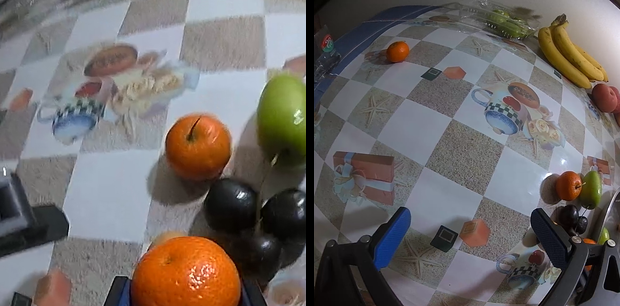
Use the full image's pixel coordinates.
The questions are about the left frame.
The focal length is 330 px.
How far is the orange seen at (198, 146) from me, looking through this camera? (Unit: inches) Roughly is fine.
approximately 7in
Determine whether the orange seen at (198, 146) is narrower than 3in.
yes
